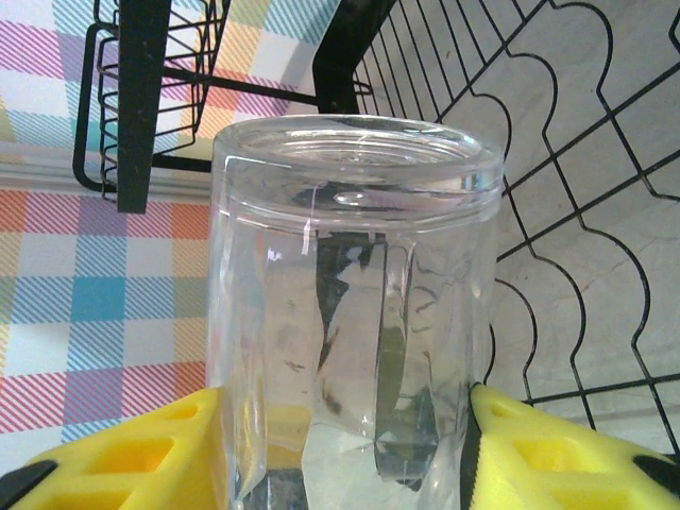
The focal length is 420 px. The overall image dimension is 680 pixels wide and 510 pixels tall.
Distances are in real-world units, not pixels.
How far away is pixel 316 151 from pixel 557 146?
0.710 feet

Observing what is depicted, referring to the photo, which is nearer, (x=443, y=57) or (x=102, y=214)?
(x=443, y=57)

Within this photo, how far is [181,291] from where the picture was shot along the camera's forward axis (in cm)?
84.9

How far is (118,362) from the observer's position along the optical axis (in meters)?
0.75

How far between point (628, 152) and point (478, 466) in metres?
0.22

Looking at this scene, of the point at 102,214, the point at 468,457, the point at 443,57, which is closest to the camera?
the point at 468,457

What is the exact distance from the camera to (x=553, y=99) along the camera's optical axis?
0.27 m

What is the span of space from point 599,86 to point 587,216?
0.07 m

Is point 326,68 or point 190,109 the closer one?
point 326,68

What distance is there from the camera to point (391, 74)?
0.43m

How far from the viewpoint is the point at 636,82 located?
222 millimetres

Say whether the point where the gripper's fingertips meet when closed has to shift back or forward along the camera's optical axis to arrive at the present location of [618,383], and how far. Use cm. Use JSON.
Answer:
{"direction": "forward", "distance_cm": 13.5}

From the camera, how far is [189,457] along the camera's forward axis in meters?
0.06

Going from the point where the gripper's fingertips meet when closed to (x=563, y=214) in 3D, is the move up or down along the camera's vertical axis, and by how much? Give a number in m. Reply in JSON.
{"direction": "up", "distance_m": 0.062}

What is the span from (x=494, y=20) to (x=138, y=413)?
0.78 metres

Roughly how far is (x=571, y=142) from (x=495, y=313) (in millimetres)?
126

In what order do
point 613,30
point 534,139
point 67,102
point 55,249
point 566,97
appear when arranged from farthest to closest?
point 55,249
point 67,102
point 534,139
point 566,97
point 613,30

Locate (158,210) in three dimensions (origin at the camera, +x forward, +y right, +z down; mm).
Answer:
(898, -380, -98)

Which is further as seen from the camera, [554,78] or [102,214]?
[102,214]

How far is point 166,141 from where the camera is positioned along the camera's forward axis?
79.3cm

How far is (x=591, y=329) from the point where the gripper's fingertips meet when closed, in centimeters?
21.1

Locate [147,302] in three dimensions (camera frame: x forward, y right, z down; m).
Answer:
(0.813, -0.367, 0.089)

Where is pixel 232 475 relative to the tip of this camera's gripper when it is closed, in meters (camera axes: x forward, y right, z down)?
(-0.009, -0.022, 0.009)

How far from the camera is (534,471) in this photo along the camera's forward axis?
60mm

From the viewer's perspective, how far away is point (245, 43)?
0.62 metres

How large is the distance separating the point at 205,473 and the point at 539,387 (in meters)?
0.26

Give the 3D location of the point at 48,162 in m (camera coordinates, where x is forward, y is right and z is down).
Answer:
(0.797, -0.553, -0.182)
